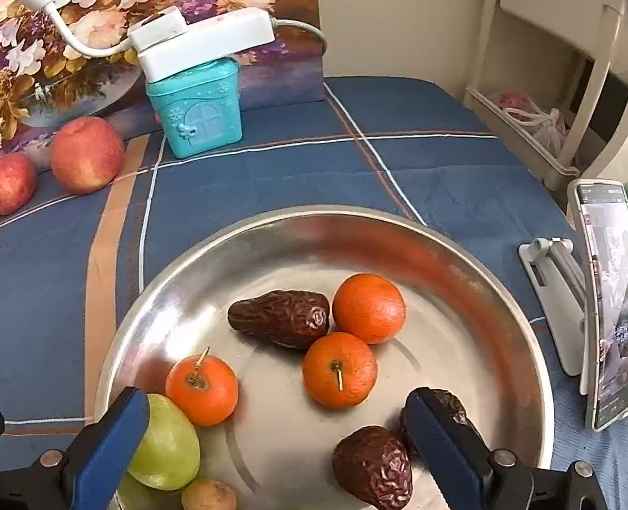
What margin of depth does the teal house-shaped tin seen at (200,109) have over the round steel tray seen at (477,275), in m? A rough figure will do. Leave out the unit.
0.08
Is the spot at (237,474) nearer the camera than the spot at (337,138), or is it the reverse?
spot at (237,474)
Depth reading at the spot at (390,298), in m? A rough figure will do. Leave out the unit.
0.16
